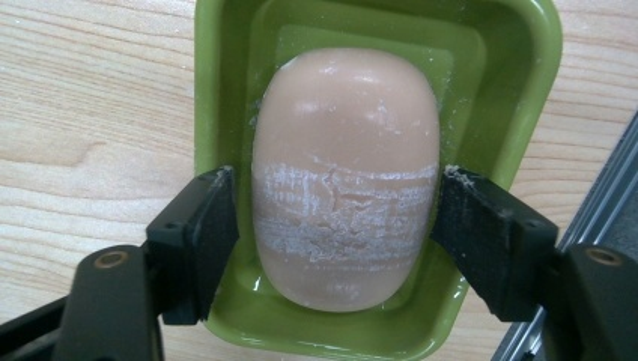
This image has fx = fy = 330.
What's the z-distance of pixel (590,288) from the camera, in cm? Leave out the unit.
5
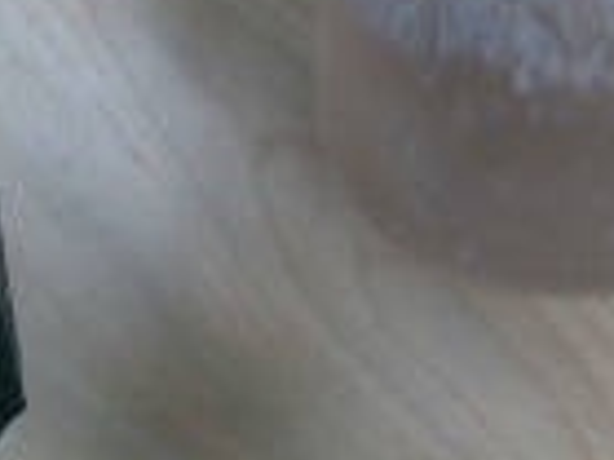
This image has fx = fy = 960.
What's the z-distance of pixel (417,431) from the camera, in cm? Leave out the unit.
15
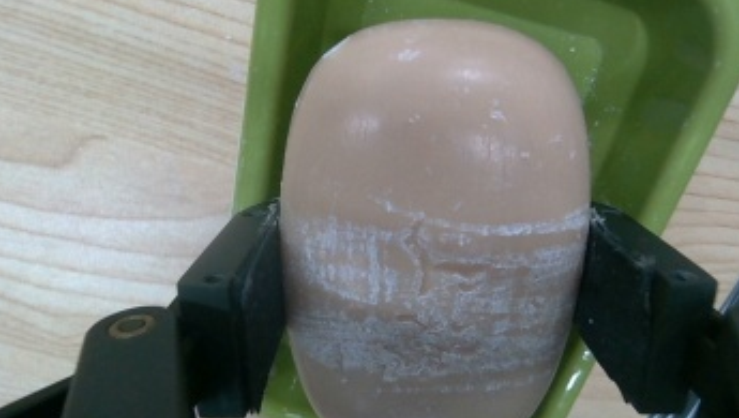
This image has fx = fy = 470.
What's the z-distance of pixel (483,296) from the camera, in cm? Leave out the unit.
8
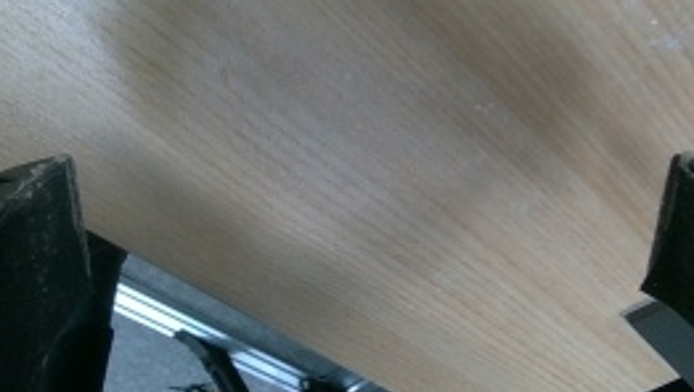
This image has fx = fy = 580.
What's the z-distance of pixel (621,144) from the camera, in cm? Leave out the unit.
11
